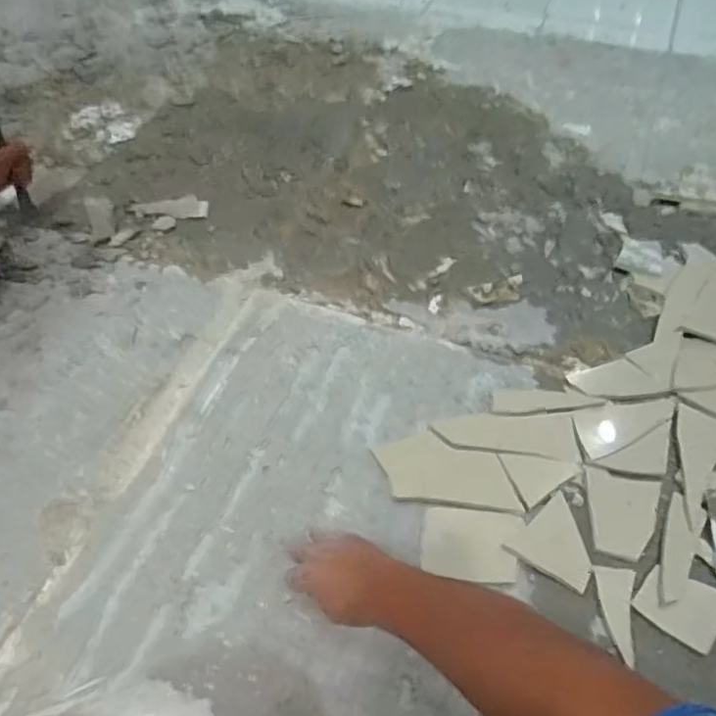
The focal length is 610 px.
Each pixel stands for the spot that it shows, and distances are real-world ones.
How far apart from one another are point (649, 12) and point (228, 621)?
175.7cm

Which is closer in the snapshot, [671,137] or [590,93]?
[671,137]

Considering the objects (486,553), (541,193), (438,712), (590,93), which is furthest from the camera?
(590,93)

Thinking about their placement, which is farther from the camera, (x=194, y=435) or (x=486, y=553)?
(x=194, y=435)

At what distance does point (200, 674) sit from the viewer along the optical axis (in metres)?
0.633

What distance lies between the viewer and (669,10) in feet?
5.150

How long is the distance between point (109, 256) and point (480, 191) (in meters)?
0.659

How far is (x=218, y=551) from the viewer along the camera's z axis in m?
0.717

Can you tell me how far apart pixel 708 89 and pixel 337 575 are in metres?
1.209

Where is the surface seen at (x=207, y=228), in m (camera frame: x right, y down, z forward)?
(-0.264, -0.227, 1.062)

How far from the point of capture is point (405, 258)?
3.260 feet

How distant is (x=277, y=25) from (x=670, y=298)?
1164 mm

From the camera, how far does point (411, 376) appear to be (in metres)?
0.854

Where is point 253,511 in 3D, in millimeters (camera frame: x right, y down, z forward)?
(-129, 189, 744)

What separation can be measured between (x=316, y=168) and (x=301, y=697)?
0.879m

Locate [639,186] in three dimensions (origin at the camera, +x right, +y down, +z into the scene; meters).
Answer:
(0.504, -0.307, 1.085)

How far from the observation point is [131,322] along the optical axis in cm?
93.9

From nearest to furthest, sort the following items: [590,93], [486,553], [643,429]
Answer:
[486,553] < [643,429] < [590,93]

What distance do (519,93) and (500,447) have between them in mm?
900

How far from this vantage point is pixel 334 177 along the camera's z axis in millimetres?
1124

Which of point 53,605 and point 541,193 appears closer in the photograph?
point 53,605

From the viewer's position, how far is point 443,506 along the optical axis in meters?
0.719

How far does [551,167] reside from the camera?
1.133 m
